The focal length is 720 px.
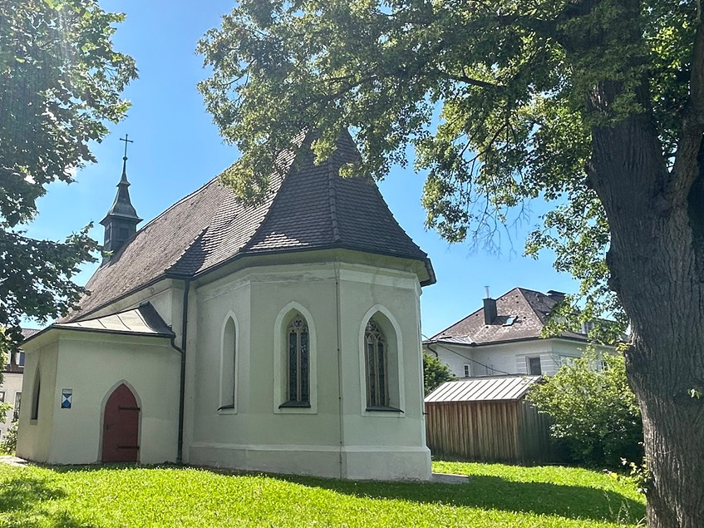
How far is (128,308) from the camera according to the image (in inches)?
893

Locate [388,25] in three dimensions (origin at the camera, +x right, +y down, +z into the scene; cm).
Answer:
(40, -293, 902)

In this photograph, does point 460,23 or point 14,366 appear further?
point 14,366

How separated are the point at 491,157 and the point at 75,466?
1209cm

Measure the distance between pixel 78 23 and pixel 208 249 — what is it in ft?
35.0

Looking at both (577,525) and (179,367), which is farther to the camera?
(179,367)

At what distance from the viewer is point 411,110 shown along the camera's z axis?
10.3 m

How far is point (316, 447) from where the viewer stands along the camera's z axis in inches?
616

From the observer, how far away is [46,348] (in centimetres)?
1917

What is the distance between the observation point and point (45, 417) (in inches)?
709

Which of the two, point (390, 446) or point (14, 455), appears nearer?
point (390, 446)

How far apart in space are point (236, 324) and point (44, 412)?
19.5 feet

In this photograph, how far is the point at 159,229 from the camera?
27.0m

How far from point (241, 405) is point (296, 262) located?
360 centimetres

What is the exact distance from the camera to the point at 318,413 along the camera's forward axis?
52.0 feet

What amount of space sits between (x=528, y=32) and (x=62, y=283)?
687cm

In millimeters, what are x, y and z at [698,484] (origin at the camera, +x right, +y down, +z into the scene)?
(2891, 1881, 6711)

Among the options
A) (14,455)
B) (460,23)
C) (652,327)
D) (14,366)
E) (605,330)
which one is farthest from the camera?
(14,366)

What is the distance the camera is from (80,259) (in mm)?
9996

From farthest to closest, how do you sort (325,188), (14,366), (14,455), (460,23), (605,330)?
(14,366)
(14,455)
(325,188)
(605,330)
(460,23)

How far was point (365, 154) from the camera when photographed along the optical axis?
10.5m

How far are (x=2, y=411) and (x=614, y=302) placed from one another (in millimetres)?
27179

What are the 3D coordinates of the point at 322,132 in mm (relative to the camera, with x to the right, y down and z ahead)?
(-459, -1806, 9968)
